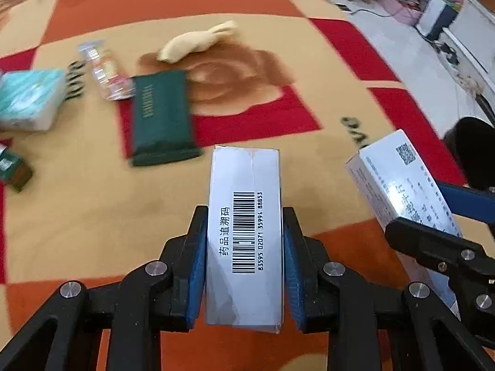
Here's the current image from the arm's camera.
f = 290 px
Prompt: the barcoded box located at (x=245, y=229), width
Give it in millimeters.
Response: roughly 27 mm

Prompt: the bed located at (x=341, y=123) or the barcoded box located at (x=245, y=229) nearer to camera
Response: The barcoded box is closest.

